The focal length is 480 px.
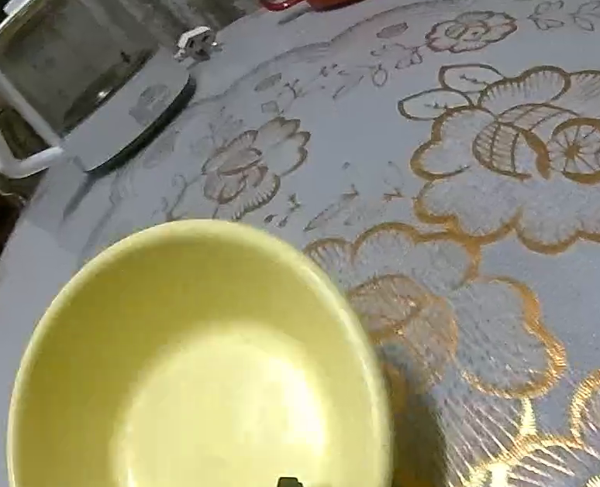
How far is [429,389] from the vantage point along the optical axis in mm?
130

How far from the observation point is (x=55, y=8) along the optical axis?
1.070ft

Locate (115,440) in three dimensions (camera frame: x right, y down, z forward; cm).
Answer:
(-6.3, 6.2, 14.0)

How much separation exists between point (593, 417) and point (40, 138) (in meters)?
0.43

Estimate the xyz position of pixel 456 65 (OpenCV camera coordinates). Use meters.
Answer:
(0.080, -0.100, 0.235)

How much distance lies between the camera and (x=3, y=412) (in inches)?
10.19

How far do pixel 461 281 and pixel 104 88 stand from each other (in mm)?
354

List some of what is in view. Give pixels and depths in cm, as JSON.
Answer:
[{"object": "white kettle", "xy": [73, 73], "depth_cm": 36.2}, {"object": "yellow bowl", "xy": [189, 406], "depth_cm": 14.1}]

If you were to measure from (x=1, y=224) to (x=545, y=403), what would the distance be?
98.38 inches

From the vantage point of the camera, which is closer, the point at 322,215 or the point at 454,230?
the point at 454,230

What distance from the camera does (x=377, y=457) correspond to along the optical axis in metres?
0.08

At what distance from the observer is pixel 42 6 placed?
315 mm

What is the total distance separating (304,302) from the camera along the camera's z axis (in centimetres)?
11.3

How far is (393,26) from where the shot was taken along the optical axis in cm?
30.4

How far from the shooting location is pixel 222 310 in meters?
0.14

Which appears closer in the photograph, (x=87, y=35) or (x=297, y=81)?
(x=297, y=81)

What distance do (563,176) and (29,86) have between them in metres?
0.39

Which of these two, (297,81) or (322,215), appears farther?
(297,81)
